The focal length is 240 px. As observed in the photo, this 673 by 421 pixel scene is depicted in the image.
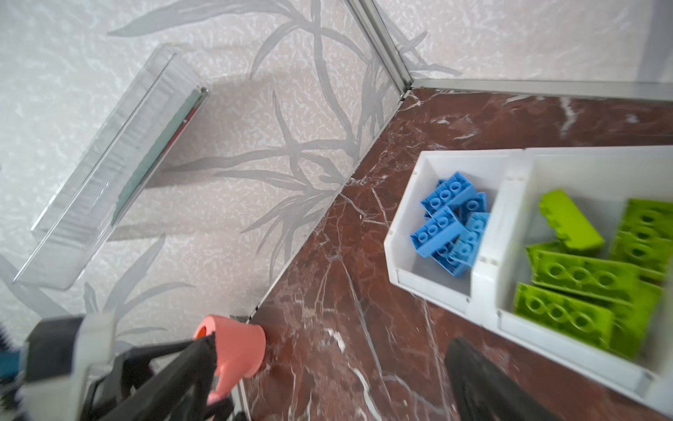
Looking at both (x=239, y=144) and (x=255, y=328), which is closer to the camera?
(x=239, y=144)

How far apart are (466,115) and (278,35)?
37.0 cm

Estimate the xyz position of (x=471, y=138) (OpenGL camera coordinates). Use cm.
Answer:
(23.9, 11.4, -39.2)

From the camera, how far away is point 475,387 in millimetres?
76

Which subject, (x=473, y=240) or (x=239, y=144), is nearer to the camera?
(x=473, y=240)

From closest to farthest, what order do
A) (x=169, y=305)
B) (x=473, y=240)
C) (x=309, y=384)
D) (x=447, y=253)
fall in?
1. (x=473, y=240)
2. (x=447, y=253)
3. (x=309, y=384)
4. (x=169, y=305)

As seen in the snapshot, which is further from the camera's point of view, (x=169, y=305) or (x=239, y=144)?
(x=169, y=305)

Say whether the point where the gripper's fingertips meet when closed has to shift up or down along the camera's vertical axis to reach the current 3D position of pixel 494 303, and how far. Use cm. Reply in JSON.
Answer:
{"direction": "down", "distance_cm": 3.6}

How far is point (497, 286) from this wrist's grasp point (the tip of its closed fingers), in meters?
0.221

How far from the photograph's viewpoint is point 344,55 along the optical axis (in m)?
0.516

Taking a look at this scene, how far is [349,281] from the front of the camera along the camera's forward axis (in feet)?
1.429

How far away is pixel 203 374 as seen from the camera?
0.280ft

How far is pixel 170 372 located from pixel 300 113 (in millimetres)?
513

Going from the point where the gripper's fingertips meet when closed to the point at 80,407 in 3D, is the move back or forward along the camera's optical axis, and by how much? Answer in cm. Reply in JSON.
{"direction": "forward", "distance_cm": 8.0}

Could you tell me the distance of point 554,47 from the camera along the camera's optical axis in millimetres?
329

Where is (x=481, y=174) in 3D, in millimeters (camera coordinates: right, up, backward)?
(205, 47, -314)

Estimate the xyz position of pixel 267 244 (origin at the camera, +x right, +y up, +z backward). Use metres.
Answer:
(-0.154, -0.078, -0.613)

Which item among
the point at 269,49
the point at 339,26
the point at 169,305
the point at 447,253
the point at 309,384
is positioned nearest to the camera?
the point at 447,253

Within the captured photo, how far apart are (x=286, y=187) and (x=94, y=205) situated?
34.6cm

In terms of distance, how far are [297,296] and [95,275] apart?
39.4 centimetres

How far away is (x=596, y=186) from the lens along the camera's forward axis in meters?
0.245

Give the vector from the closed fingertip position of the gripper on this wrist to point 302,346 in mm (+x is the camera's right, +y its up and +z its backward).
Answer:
(-45, -185, -350)

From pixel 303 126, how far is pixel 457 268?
15.96 inches

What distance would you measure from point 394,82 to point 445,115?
0.659ft

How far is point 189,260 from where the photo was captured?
1.754ft

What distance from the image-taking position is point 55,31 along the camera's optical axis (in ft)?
1.051

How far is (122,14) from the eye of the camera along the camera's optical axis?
13.52 inches
